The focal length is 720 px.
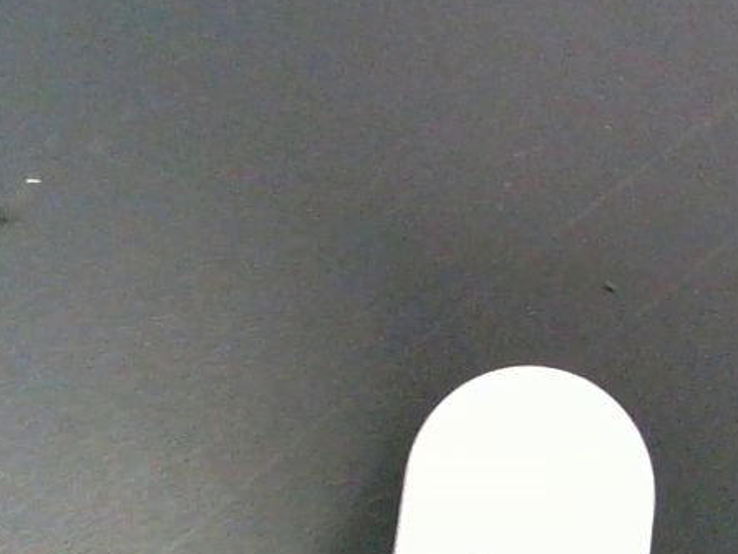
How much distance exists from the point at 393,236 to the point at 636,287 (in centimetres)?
4.6

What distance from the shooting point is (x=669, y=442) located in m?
0.122

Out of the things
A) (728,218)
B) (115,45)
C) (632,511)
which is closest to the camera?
(632,511)

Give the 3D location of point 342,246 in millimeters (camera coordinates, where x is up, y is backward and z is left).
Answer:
(6, -136, 4)

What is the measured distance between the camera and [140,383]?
0.135m

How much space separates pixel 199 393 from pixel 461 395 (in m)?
0.049

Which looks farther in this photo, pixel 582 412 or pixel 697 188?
pixel 697 188

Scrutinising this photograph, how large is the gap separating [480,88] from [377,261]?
0.040 metres

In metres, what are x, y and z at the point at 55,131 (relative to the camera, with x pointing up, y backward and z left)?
(0.027, -0.147, 0.059)

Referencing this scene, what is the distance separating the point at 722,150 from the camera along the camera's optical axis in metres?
0.132

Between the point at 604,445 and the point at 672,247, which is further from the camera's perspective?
the point at 672,247

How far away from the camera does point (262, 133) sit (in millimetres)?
143

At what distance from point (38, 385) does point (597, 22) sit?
126 millimetres

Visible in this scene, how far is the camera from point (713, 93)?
0.134 meters

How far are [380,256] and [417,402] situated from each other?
2.8cm

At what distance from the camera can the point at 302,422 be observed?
0.131 metres

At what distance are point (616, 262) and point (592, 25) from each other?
0.049m

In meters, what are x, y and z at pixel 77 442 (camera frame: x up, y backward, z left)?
(-0.029, -0.134, 0.051)

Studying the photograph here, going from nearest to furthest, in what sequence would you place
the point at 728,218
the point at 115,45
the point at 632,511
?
1. the point at 632,511
2. the point at 728,218
3. the point at 115,45

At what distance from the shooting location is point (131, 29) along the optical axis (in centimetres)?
15.0

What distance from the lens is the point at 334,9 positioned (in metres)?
0.146

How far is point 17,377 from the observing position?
0.138 metres
